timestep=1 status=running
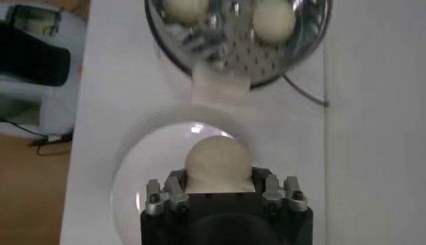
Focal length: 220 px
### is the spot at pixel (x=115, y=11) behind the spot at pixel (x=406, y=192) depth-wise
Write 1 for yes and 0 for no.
1

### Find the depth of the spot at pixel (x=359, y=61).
roughly 510 mm

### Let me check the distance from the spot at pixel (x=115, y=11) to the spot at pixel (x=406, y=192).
roughly 684 mm

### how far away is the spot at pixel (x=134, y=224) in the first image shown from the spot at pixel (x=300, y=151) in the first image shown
roughly 421 mm

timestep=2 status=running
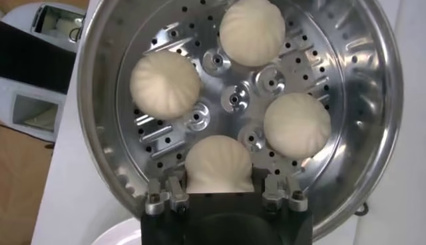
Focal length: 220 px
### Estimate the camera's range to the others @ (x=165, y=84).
roughly 218 mm

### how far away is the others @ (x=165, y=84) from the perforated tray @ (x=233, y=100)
roughly 86 mm

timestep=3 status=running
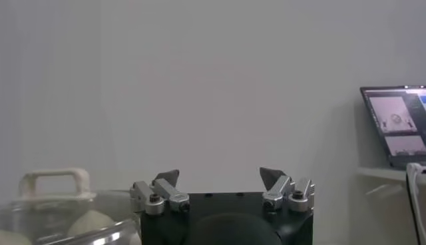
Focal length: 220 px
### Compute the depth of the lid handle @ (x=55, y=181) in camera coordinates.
roughly 629 mm

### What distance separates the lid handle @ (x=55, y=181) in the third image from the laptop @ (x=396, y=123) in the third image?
roughly 997 mm

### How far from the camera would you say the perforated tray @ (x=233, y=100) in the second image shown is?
roughly 266 mm

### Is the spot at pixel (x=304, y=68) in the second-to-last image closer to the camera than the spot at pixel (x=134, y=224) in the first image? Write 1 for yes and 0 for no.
1

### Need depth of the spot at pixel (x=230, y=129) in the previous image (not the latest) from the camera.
roughly 265 mm

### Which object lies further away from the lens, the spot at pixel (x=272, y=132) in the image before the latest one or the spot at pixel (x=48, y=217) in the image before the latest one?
the spot at pixel (x=48, y=217) in the image before the latest one

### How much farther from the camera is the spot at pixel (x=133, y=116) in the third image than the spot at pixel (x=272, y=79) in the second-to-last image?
384 mm

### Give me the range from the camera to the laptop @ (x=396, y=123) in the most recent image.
roughly 622 mm

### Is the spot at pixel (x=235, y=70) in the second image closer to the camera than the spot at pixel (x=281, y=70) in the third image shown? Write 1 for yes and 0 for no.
1

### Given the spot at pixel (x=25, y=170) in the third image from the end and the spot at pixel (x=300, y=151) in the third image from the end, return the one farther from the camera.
the spot at pixel (x=25, y=170) in the third image from the end

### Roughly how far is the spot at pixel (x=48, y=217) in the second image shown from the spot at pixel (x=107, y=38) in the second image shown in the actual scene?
roughly 364 mm

